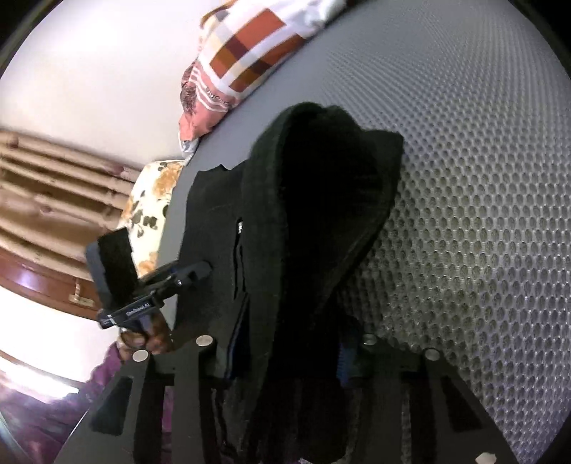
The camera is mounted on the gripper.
Give me the depth of the spot at pixel (x=429, y=255). (in centimetres)
8.8 cm
Does the spot at pixel (x=145, y=312) lie farther from the camera than the spot at pixel (x=99, y=218)?
no
the depth at the spot at pixel (x=360, y=386), in centimetres?
5.9 cm
What's the camera's distance to the spot at pixel (x=134, y=198), in centimetres?
80.1 cm
When you look at this photo, can you tell me which of the two, the spot at pixel (x=467, y=245) or the spot at pixel (x=373, y=67), is positioned farther away from the camera that took it?
the spot at pixel (x=373, y=67)
